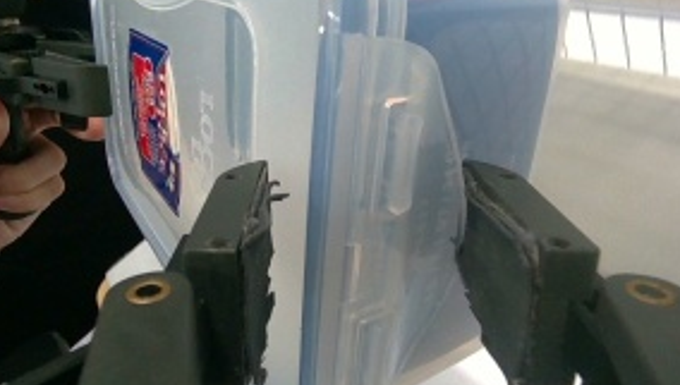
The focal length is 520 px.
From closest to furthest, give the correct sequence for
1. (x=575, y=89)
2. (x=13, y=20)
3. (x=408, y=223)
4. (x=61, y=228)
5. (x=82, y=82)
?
(x=408, y=223) < (x=82, y=82) < (x=13, y=20) < (x=575, y=89) < (x=61, y=228)

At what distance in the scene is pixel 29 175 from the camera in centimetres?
28.6

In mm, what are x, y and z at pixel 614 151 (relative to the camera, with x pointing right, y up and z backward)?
(173, 26, -335)

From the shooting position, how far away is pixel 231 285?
0.070 meters

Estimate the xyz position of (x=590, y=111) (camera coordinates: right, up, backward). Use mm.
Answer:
(173, 57, -365)

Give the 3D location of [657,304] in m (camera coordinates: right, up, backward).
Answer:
(0.039, -0.014, -0.066)

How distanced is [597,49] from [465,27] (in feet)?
1.209

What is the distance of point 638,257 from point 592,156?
0.260ft

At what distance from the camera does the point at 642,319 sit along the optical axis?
0.208ft

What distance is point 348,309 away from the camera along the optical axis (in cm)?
9.6

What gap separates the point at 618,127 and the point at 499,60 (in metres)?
0.286

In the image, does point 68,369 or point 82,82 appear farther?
point 82,82

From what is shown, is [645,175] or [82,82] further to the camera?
[645,175]

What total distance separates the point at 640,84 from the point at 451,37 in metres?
0.327

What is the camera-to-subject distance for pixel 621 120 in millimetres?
347

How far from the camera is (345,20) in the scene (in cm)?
7.7

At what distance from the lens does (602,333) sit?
6.8 cm

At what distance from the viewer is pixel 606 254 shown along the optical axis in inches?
11.59

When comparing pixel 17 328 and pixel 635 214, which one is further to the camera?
pixel 17 328

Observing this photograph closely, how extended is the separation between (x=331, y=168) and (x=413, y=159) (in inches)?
0.62

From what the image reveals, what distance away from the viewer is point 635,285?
70mm

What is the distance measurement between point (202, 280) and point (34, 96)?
0.701 ft

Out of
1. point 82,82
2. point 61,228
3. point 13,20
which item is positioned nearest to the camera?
point 82,82
